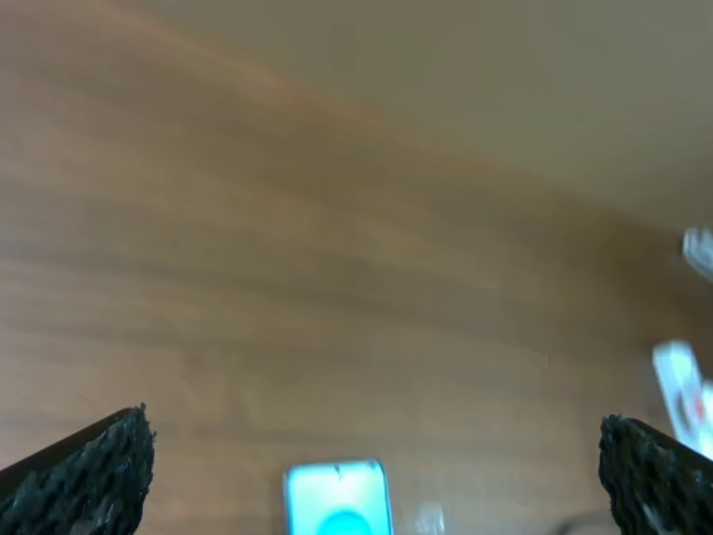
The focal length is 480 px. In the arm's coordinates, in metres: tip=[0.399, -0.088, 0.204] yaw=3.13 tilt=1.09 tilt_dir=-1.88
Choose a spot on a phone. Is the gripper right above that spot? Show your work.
Phone: at (337, 491)
Going straight down, the gripper lands at: (179, 515)
Gap right in the image ~ 0.091 m
Gap up in the image ~ 0.018 m
Image right, in the arm's axes = (cos(yaw), sin(yaw)) = (cos(3.13), sin(3.13)) = (-1.000, 0.012)
Image up, in the arm's axes = (-sin(yaw), cos(yaw)) = (-0.012, -1.000)
Move = gap right * image right + gap up * image up = 0.091 * (-1.000, 0.012) + 0.018 * (-0.012, -1.000) = (-0.091, -0.017) m
New position = tip + move = (0.399, -0.088) + (-0.091, -0.017) = (0.308, -0.105) m
Distance to move = sqrt((-0.091)**2 + (-0.017)**2) = 0.093 m
Lined up (within 0.02 m)? 0.093 >= 0.02, so no
